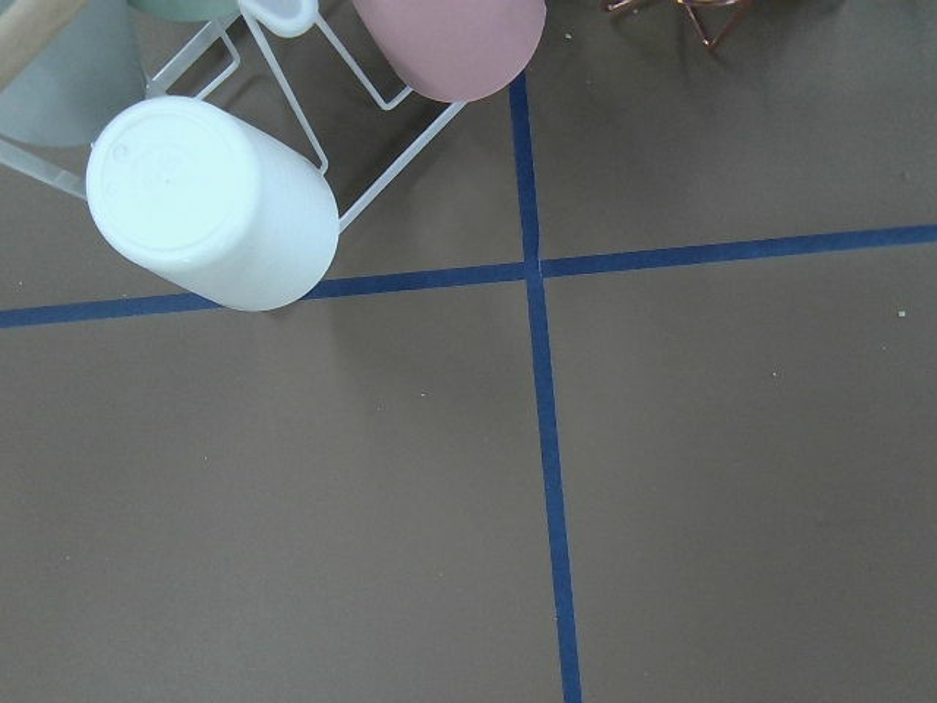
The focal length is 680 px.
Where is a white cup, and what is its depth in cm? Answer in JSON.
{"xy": [210, 204], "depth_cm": 22.2}
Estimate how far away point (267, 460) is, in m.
0.378
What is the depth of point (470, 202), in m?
0.375
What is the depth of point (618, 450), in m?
0.371
